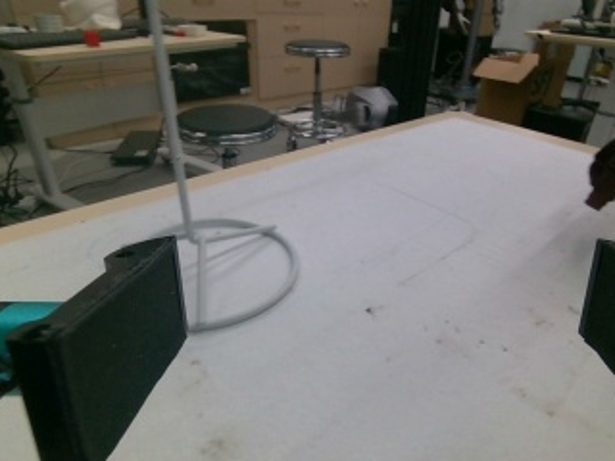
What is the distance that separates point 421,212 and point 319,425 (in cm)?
25.2

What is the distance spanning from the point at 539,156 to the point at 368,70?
298.7 cm

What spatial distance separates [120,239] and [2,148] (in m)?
2.51

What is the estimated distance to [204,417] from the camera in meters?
0.21

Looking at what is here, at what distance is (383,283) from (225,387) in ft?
0.45

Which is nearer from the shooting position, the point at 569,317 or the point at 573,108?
the point at 569,317

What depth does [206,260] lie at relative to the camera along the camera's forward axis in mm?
335

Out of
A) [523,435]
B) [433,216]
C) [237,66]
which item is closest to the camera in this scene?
[523,435]

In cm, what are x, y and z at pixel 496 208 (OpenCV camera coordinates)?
(19.6, -2.3, 41.6)

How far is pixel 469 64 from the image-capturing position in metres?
3.15

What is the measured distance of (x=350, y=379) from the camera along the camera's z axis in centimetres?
23.5

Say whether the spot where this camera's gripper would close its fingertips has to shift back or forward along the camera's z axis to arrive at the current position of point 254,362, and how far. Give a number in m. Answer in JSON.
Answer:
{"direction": "forward", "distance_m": 0.133}

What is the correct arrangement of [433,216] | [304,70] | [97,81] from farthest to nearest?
1. [304,70]
2. [97,81]
3. [433,216]

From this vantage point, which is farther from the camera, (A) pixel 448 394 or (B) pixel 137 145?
(B) pixel 137 145

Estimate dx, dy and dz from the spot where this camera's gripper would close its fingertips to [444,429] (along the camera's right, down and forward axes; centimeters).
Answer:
(5.1, 9.4, 9.4)

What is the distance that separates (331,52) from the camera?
1.88 metres

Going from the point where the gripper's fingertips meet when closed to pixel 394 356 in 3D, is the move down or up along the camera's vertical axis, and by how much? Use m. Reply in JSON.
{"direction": "down", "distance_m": 0.069}

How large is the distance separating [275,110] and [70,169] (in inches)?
54.35

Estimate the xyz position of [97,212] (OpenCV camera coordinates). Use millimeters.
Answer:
(-194, -17, 401)

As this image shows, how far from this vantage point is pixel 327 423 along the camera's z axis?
21.1 cm

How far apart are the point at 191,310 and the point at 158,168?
6.298 feet

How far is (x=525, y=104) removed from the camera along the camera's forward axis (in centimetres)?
206.3

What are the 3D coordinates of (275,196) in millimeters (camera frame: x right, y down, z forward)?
(-32, -34, 434)

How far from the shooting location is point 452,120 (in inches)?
27.16

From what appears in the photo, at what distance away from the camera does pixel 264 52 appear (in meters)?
2.71

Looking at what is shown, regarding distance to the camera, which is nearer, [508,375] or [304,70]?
[508,375]

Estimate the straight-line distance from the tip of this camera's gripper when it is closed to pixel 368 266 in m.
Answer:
0.22
